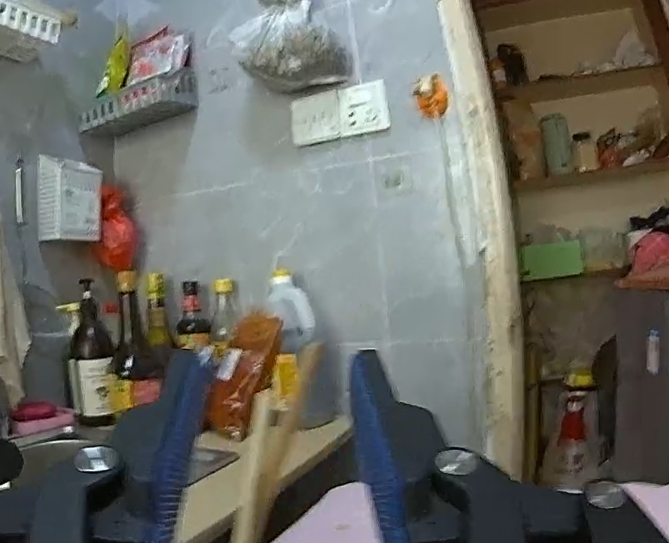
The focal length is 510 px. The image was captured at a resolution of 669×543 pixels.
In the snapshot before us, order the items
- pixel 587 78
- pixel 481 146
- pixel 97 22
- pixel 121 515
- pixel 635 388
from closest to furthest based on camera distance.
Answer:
pixel 121 515 < pixel 481 146 < pixel 97 22 < pixel 635 388 < pixel 587 78

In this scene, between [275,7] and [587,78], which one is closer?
[275,7]

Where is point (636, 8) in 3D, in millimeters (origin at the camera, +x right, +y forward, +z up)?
(1343, 1705, 1068)

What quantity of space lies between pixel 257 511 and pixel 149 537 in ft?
0.31

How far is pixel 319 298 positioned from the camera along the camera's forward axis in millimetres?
867

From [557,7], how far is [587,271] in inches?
43.88

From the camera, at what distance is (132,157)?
3.398 feet

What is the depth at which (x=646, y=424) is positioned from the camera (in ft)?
3.54

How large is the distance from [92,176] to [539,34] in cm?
191.4

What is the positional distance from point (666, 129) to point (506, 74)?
732 millimetres

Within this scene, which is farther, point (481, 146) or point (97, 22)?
point (97, 22)

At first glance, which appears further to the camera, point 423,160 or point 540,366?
point 540,366

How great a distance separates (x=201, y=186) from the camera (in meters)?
0.96

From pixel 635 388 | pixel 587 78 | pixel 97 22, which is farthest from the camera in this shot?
pixel 587 78

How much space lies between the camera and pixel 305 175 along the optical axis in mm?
872

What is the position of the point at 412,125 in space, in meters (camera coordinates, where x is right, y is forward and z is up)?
(0.130, 0.800, 0.233)

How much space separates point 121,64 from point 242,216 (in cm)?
42.3

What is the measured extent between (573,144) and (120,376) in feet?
6.07

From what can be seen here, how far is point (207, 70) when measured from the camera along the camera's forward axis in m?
0.95

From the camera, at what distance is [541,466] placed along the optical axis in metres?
1.63

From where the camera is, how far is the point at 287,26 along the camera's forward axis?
780 mm

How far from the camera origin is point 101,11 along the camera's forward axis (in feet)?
3.31

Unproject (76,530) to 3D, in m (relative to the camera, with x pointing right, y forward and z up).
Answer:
(-0.035, 0.060, -0.038)
